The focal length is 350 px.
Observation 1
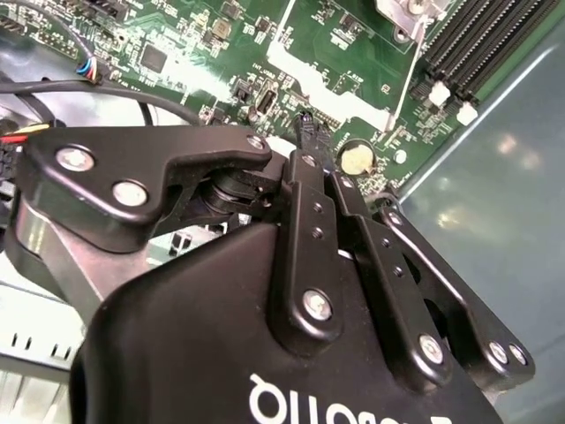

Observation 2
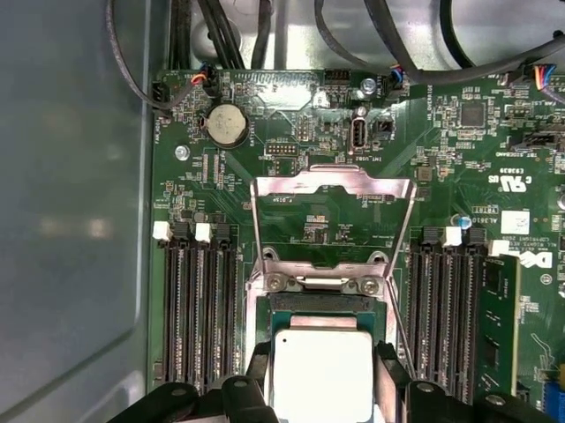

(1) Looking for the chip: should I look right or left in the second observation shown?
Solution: Right.
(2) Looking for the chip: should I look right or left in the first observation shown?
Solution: Left.
